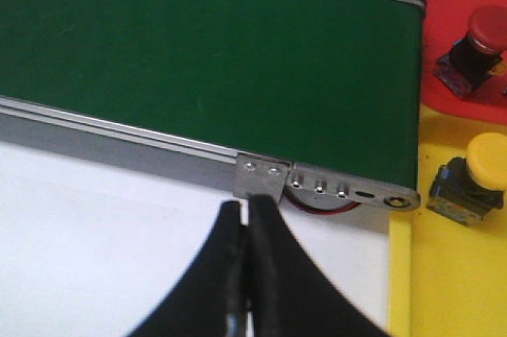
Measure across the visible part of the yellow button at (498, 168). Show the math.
Physical size ≈ 3.6 cm
Edge pixels: (498, 134), (498, 190)
Apparent size = 190 - 134 = 56 px
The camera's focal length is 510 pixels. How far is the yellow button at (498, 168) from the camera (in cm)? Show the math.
Distance = focal length · physical size / apparent size = 510 · 3.6 / 56 = 32.8 cm
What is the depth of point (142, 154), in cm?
38.4
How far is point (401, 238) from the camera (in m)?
0.336
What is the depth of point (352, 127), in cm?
32.7
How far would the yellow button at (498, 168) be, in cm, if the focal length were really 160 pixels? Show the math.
Distance = focal length · physical size / apparent size = 160 · 3.6 / 56 = 10.3 cm
